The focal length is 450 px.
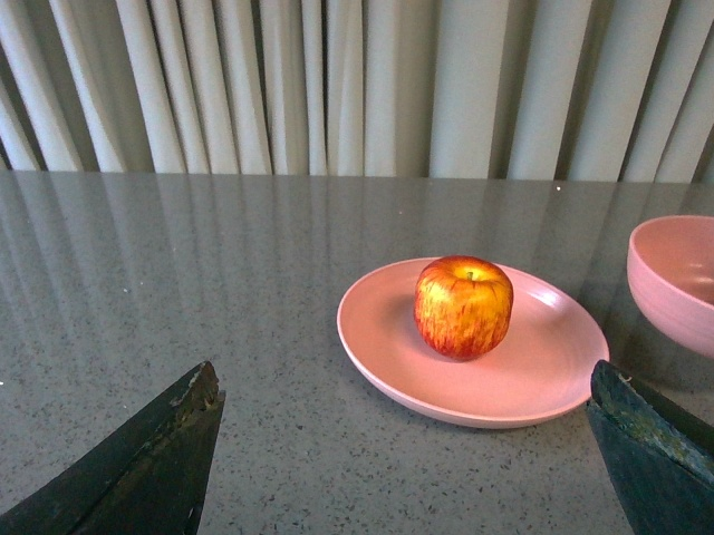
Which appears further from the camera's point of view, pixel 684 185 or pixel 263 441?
pixel 684 185

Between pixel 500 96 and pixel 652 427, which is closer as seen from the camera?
pixel 652 427

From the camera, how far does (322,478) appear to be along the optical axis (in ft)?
0.81

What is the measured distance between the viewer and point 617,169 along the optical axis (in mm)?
706

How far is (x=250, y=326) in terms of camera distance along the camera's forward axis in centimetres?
36.9

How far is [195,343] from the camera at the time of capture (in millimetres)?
347

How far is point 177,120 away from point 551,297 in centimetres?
58.7

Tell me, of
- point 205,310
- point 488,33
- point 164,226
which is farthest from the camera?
point 488,33

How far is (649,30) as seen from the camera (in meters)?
0.59

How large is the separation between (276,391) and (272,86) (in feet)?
1.61

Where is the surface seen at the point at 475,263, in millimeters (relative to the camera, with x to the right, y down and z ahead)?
(86, -7, 323)

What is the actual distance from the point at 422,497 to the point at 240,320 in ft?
0.68

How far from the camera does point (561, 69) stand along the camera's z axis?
622 mm

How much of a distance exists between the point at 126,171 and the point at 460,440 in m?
0.69

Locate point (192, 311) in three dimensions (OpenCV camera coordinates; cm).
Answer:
(-14.2, 3.3, 38.5)

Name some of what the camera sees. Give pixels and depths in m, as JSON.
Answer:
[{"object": "apple", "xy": [463, 307], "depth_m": 0.292}, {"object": "plate", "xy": [526, 372], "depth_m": 0.317}]

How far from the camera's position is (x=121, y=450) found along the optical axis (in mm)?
70

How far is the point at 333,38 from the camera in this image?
0.60 m
